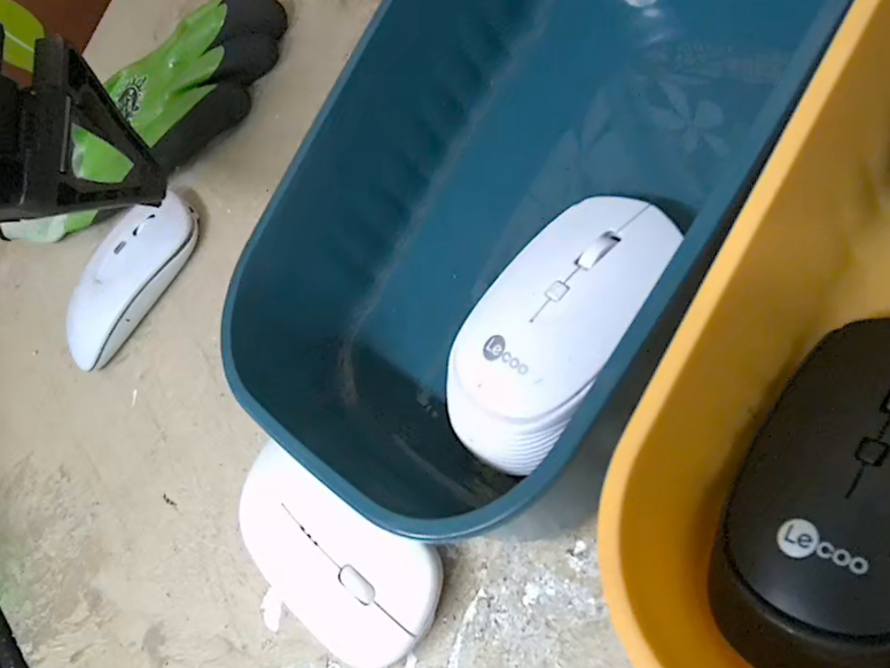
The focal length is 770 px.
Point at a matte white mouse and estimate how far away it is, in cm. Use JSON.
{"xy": [554, 315], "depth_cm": 25.6}
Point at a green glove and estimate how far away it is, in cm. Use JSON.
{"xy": [179, 95], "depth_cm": 45.9}
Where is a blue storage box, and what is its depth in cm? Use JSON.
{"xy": [607, 18], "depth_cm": 31.2}
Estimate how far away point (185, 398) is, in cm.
40.9
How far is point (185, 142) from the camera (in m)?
0.455
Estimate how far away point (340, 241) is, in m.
0.323
